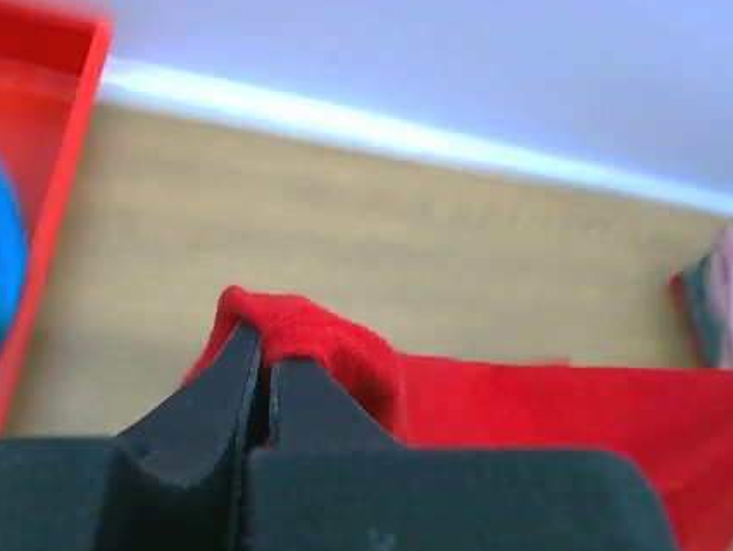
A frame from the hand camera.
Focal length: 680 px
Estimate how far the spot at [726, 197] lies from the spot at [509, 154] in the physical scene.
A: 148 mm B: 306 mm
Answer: B
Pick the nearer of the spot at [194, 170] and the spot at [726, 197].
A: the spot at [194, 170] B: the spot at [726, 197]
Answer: A
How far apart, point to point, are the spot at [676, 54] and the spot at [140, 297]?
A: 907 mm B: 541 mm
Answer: B
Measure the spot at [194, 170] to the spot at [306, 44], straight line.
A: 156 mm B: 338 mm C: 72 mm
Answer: A
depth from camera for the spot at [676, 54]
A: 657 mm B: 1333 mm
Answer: A
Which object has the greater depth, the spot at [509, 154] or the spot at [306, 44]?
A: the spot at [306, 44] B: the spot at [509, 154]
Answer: B
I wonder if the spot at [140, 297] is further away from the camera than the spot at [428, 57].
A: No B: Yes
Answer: A
